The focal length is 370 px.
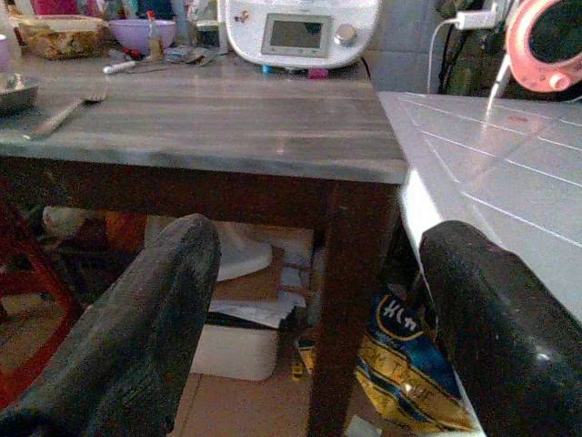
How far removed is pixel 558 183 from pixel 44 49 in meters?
0.861

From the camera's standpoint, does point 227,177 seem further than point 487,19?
No

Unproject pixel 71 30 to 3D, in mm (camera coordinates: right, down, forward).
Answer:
(-419, -355, 700)

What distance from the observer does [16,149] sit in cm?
36.4

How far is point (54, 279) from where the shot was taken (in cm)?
86.9

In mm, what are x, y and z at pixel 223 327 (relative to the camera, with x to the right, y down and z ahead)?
(-148, 248, 814)

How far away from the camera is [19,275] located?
85.2 centimetres

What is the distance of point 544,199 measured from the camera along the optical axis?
293mm

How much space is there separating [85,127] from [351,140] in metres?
0.289

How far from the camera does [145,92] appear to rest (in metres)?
0.522

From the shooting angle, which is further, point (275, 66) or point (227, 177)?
point (275, 66)

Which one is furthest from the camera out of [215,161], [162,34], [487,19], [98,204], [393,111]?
[162,34]

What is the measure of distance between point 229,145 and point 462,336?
32.3 cm

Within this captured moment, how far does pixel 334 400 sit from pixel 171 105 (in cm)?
50.7

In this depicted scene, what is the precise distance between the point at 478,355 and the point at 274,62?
664 millimetres

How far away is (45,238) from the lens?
99.1cm

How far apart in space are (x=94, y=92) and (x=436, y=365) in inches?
30.03

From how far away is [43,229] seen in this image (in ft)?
3.221

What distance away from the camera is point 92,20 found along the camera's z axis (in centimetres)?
72.6

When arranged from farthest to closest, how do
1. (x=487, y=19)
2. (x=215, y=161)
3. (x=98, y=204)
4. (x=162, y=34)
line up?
(x=162, y=34) > (x=487, y=19) > (x=98, y=204) > (x=215, y=161)

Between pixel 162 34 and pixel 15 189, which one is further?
pixel 162 34

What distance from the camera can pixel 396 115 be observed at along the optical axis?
1.589 feet

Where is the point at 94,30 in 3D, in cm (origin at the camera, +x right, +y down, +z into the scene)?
(-38.7, -36.6, 72.2)
